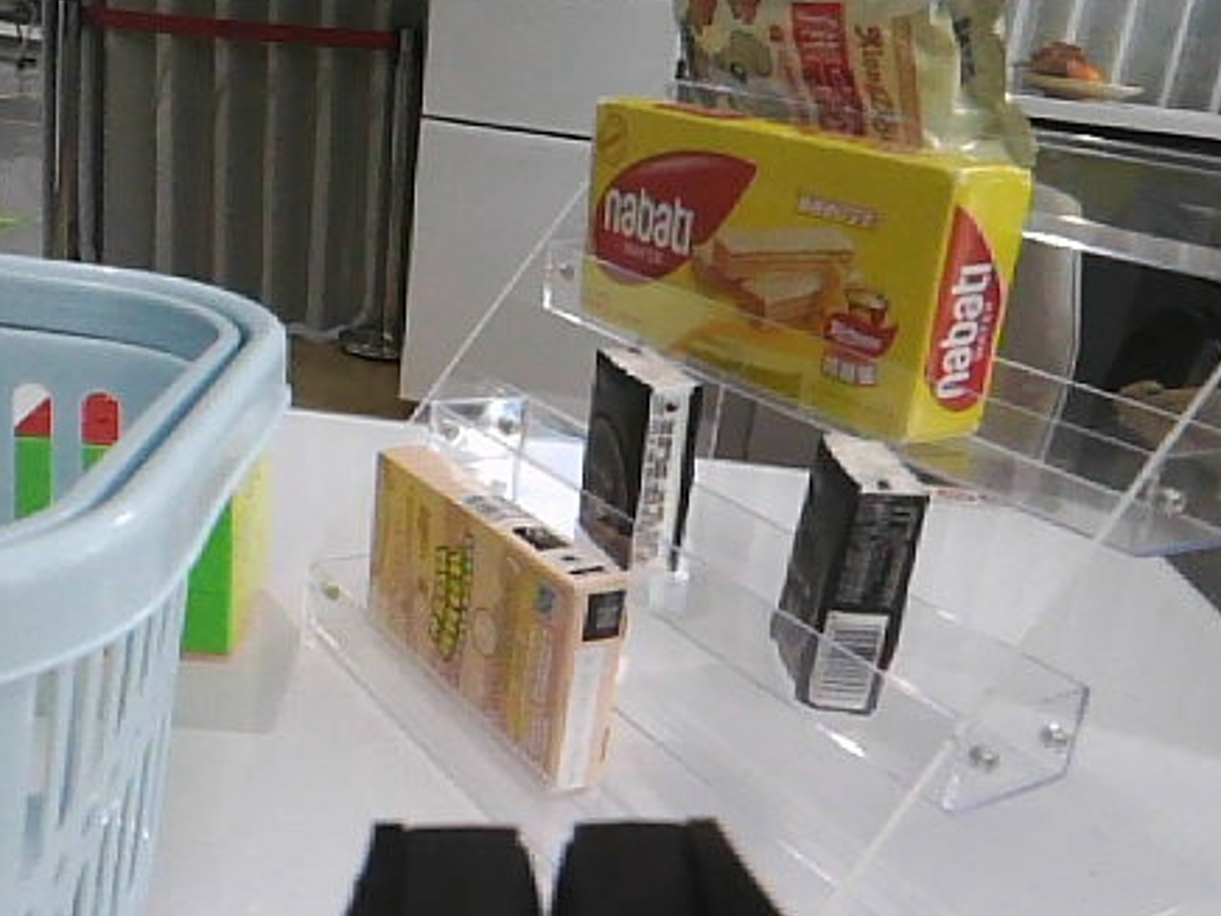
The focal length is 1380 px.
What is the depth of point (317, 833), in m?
0.47
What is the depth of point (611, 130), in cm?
56.9
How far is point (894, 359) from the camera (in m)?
0.46
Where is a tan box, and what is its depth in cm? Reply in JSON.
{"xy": [508, 606], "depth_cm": 50.6}
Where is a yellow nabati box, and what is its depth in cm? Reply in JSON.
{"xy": [830, 270], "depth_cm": 47.7}
